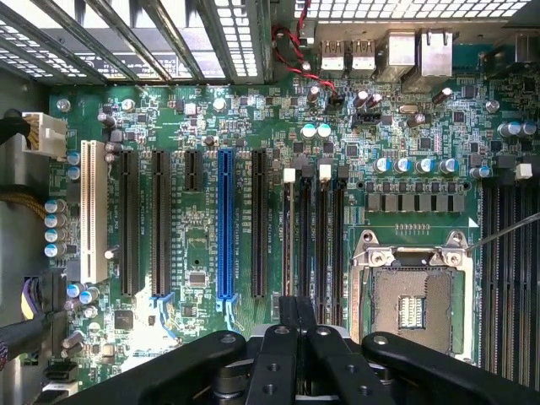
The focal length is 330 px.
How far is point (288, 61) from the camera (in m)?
0.199
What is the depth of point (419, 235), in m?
0.206
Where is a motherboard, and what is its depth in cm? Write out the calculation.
Pixel: (218, 202)
Edge pixels: (63, 237), (482, 218)
Size in the image = sqrt((482 - 63)**2 + (237 - 218)**2) = 419 px
Physical size ~ 26.5 cm
Depth = focal length * physical size / size in the image = 330 * 26.5 / 419 = 20.9 cm
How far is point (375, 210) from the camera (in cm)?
20.5
